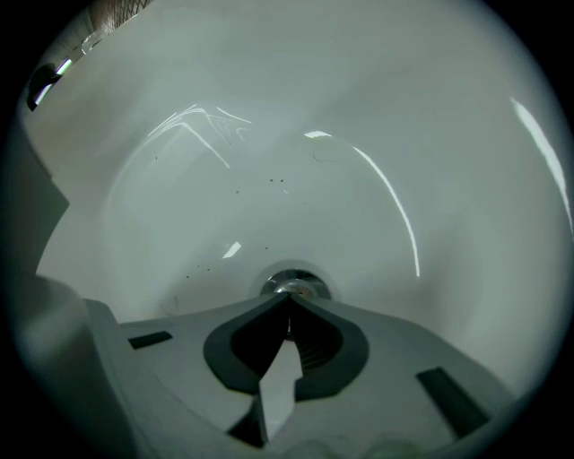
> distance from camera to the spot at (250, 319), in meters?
0.063 meters
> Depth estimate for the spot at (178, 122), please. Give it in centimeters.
20.0 centimeters
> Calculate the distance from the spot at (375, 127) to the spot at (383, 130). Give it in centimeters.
0.9 centimeters
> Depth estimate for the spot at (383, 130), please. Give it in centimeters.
10.9 centimeters
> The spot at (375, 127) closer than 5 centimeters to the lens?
no
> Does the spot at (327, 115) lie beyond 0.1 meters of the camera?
yes
